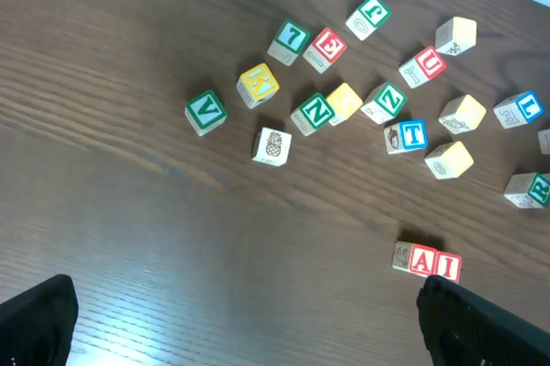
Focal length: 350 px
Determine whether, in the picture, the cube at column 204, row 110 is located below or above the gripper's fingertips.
above
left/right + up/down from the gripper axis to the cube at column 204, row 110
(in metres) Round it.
0.04 metres to the left, then 0.02 metres down
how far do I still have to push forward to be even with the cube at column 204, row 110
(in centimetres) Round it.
26 centimetres
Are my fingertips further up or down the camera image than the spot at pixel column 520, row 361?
up
